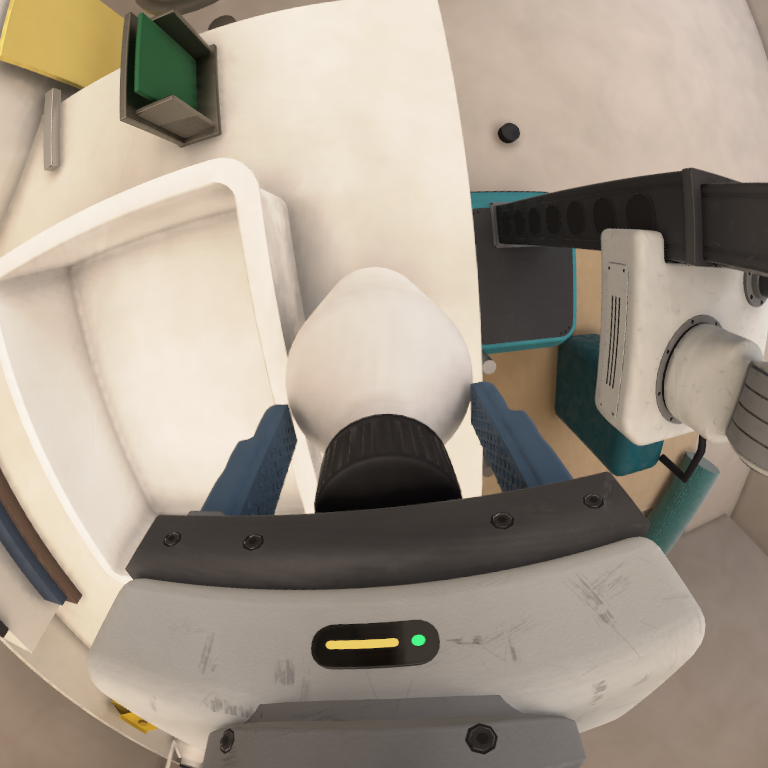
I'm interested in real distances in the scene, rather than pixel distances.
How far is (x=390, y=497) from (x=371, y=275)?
0.167m

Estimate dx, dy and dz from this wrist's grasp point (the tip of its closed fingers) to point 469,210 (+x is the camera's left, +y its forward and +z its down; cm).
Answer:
(-8.8, 17.8, -18.9)

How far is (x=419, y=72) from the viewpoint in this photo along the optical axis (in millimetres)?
283

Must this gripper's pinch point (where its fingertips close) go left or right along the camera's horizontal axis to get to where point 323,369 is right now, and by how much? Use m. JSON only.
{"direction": "left", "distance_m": 0.021}

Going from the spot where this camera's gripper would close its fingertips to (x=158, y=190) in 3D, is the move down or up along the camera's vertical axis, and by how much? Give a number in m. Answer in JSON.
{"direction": "up", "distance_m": 0.146}

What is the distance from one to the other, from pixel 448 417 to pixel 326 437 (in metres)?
0.046

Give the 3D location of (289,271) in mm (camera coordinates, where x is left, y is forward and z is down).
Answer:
(86, 320, -103)

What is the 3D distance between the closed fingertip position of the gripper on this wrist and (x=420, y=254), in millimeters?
244

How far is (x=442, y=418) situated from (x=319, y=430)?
0.045 meters

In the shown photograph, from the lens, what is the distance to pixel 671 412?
15.81 inches

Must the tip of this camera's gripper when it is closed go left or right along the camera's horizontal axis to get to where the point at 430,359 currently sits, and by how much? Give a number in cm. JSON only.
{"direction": "right", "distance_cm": 1.8}

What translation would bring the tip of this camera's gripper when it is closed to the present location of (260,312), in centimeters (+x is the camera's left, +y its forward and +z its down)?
(8.1, 7.1, -6.1)

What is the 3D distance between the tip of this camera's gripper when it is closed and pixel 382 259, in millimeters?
238

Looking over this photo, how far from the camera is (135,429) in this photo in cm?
40.7

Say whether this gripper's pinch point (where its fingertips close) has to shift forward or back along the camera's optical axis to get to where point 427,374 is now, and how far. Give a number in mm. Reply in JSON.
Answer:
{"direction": "back", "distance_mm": 32}

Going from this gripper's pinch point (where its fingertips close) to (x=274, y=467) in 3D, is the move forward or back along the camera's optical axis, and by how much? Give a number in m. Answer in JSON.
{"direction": "back", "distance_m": 0.035}

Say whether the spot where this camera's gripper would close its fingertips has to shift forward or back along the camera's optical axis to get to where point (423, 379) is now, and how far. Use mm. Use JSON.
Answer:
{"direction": "back", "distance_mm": 35}

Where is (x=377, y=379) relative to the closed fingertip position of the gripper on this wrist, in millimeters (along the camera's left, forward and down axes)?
(1, -41, -14)

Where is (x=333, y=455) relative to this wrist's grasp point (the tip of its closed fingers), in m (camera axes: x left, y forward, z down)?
(0.011, -0.072, 0.005)

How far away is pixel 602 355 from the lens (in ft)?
1.511
